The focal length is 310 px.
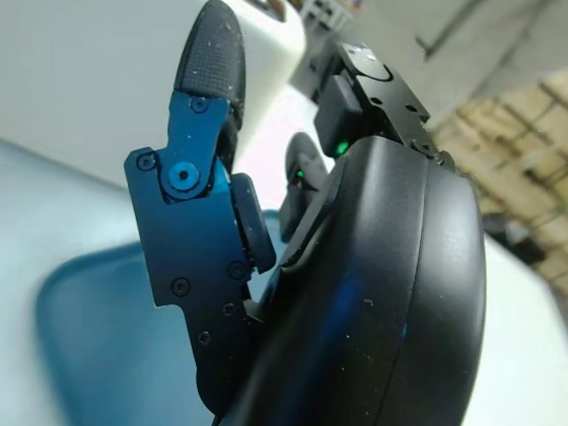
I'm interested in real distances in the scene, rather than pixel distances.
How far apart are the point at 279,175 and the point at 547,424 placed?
1.366ft

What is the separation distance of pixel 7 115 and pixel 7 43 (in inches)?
2.03

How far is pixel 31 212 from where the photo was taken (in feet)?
0.625

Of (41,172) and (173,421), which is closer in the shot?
(173,421)

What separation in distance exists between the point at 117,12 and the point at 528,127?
326.9 centimetres

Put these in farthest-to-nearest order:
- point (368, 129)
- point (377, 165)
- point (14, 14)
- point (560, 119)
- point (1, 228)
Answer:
point (560, 119) → point (1, 228) → point (14, 14) → point (368, 129) → point (377, 165)

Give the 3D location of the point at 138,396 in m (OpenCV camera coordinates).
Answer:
(-0.081, 0.102, 0.168)

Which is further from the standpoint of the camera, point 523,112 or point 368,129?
point 523,112

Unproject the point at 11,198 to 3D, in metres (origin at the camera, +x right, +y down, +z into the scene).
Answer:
(-0.176, -0.009, 0.188)

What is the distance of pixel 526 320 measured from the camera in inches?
19.40

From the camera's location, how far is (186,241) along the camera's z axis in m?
0.068

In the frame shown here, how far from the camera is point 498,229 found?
2809mm

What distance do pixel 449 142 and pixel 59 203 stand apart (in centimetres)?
313.2

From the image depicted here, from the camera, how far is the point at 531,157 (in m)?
2.638

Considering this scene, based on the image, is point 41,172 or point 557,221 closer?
point 41,172

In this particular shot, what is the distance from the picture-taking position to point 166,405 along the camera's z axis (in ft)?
0.567

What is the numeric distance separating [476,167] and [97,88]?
321.4 centimetres

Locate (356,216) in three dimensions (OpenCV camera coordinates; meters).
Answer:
(0.014, 0.001, 0.062)

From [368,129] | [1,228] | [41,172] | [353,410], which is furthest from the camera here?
[41,172]

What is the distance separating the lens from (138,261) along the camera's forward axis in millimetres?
211

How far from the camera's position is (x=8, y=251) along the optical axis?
0.171 meters

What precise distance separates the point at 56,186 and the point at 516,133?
128.56 inches

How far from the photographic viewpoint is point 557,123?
8.187ft
